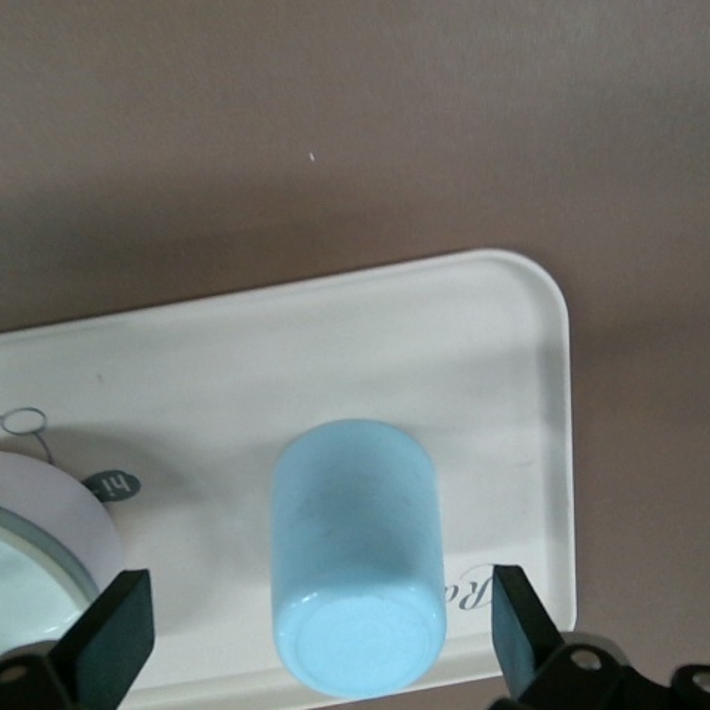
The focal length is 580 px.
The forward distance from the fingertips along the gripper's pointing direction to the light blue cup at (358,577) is 1 cm.
